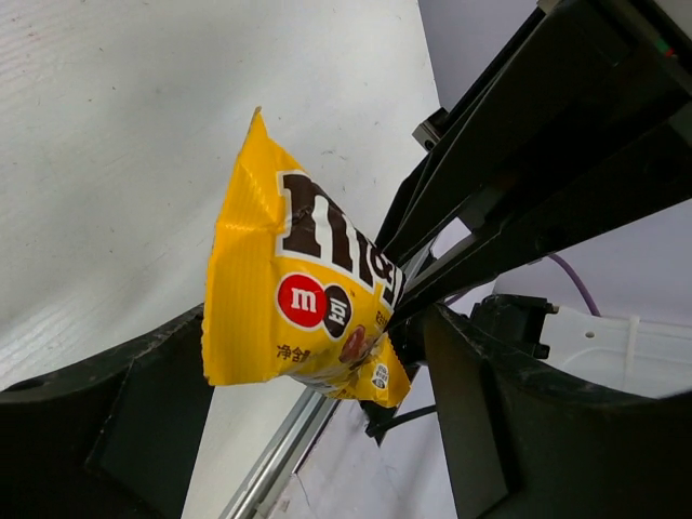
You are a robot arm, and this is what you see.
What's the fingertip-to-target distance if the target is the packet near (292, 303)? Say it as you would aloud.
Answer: Five centimetres.
